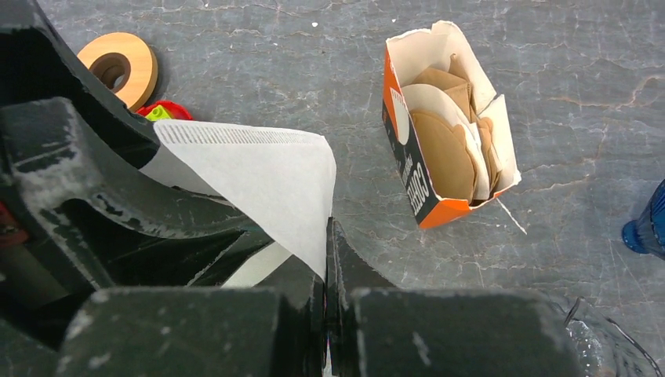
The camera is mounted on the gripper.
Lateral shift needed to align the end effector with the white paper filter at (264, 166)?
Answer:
21 mm left
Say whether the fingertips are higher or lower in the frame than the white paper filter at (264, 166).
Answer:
lower
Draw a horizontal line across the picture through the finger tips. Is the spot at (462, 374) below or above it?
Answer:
below
